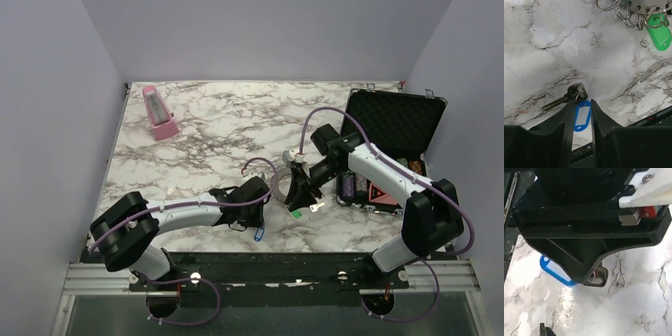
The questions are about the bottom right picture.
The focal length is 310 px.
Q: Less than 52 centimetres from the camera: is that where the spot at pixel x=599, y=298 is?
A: yes
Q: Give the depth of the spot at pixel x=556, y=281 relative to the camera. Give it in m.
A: ~0.300 metres
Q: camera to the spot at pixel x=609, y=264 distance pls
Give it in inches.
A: ~11.7 inches
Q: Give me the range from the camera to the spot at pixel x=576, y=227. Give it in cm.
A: ~19.2 centimetres
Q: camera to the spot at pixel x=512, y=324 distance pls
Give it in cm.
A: ~29.0 centimetres
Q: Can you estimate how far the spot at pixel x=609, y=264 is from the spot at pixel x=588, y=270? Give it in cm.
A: ~5.4 centimetres
